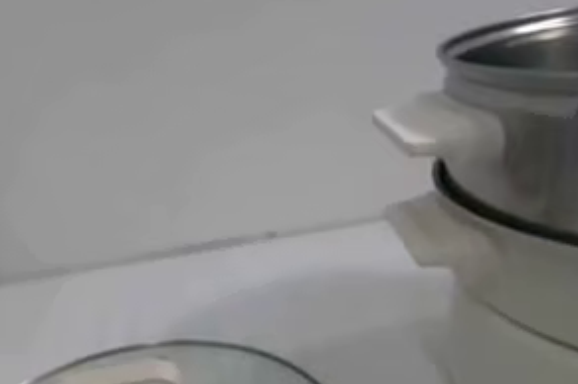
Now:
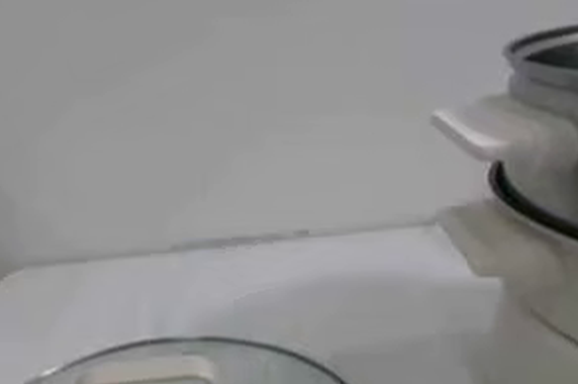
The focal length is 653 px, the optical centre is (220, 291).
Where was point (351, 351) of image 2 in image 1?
[317, 347]
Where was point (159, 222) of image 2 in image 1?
[128, 232]
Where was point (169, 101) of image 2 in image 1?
[131, 113]
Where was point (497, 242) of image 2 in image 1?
[440, 234]
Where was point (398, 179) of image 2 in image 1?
[360, 177]
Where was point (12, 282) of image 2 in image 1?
out of view
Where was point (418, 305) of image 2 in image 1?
[382, 299]
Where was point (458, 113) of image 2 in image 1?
[396, 113]
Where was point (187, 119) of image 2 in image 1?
[149, 130]
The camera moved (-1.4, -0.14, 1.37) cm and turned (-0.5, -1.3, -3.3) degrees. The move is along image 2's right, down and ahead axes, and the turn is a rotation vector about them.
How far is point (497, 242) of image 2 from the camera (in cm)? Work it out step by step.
Match in image 1: (440, 234)
Lens distortion: small
Without the rotation = (440, 234) rotated by (0.5, 1.3, 3.3) degrees = (460, 241)
Disparity in x = 460 - 497 = -37 px
Pixels from centre = 460 - 220 = 240 px
Depth = (focal length · move right - pixels from centre · move ahead) / disparity = (653 · (-1.4) - 240 · 1.37) / (-37) = (-914.2 - 328.8) / (-37) = -1243 / (-37) = 33.6 cm
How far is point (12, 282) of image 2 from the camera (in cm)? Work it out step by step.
Match in image 1: out of view, so can't triangulate
Estimated depth ≈ 68.2 cm
